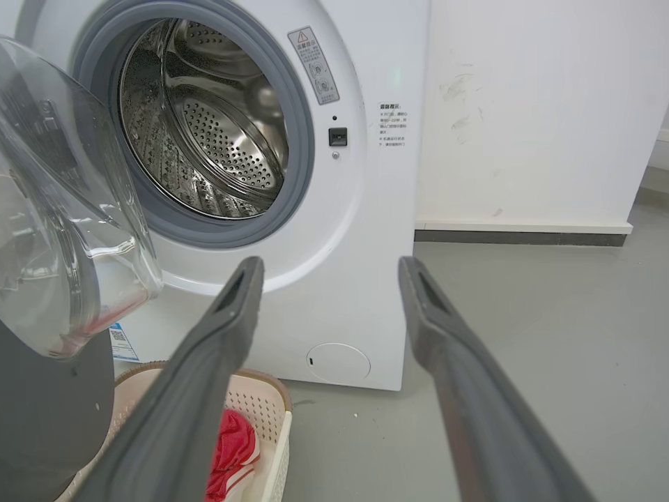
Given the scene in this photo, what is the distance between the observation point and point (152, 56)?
2.310 ft

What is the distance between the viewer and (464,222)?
1.07 m

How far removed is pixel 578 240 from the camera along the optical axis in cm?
104.9

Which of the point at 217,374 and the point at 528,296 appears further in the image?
the point at 528,296

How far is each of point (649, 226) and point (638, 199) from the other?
22.3 centimetres

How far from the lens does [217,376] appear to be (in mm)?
75

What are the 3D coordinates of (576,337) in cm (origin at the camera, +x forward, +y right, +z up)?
(76.5, 53.3, -19.1)

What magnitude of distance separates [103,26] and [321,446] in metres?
0.69

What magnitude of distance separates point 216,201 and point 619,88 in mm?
1036

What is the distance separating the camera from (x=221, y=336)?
8.1 centimetres

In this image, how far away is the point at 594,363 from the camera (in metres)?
0.70

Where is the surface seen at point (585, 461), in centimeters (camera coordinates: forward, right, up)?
(54.3, 39.8, -33.5)

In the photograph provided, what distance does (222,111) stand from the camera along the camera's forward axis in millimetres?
806

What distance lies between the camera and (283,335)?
1.957 feet

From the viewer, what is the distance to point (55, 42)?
16.19 inches

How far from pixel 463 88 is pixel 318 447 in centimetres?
88.9

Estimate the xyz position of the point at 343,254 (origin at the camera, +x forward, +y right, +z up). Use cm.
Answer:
(48.9, 1.2, -0.5)

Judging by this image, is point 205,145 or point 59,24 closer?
point 59,24

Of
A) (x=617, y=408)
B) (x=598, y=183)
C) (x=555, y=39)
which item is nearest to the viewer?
(x=617, y=408)

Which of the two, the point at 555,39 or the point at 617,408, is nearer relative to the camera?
the point at 617,408

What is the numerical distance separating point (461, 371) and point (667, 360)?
0.92m

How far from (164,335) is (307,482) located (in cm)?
36.4

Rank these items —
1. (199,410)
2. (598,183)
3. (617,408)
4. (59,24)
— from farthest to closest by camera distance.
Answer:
(598,183) → (617,408) → (59,24) → (199,410)
